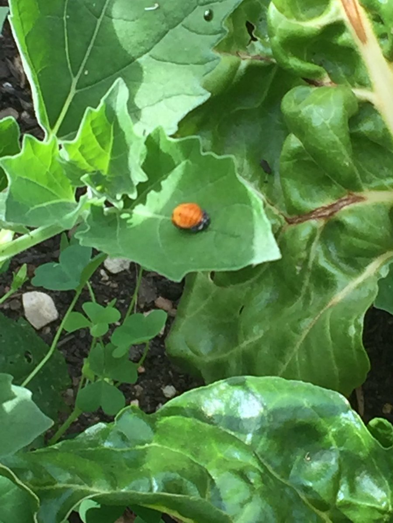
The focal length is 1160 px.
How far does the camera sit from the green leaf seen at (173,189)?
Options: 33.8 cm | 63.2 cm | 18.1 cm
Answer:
18.1 cm
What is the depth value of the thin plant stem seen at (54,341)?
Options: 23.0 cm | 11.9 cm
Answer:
23.0 cm
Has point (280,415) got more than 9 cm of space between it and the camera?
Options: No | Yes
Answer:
Yes
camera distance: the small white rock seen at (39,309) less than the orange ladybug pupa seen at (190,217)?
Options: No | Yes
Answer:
No
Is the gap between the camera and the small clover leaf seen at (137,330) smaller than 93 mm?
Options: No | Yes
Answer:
No
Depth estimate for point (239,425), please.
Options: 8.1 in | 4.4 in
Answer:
8.1 in
